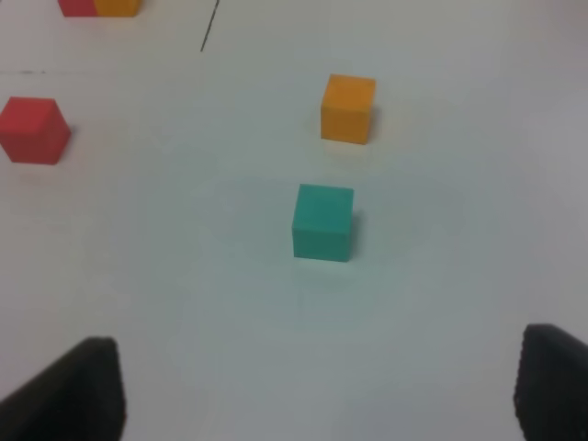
Starting at the loose orange block at 348,107 in the picture, would you move down or up to reach the loose green block at 322,223?
Answer:
Down
Would the loose orange block at 348,107 be too wide for fingers opened to 52 mm?
Answer:
No
Does the loose green block at 322,223 come in narrower than 20 mm?
Answer:
No
